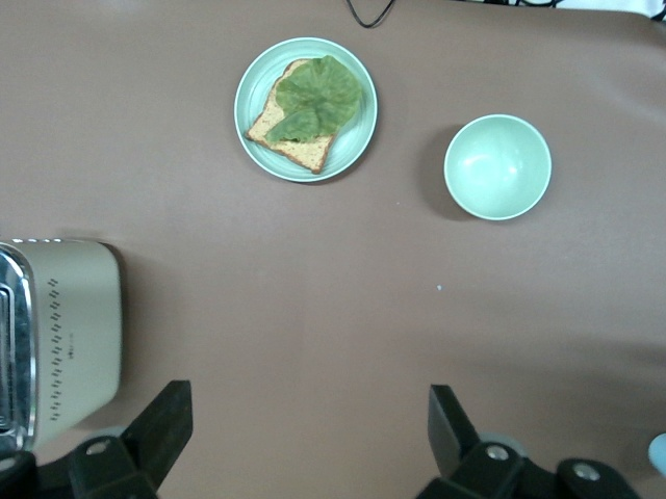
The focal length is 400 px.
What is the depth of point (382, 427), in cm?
58.9
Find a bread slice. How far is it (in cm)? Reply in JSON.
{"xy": [308, 155], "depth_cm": 55.6}
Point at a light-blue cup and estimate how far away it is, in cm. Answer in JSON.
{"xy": [497, 163], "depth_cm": 55.4}
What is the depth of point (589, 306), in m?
0.566
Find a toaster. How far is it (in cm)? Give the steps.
Pixel: (60, 314)
Edges: (60, 239), (60, 432)
Size in pixels = 432 - 239 = 193 px
Physical size ≈ 24.3 cm
Distance = focal length · physical size / size in pixels = 400 · 24.3 / 193 = 50.4 cm
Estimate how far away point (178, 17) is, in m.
0.586
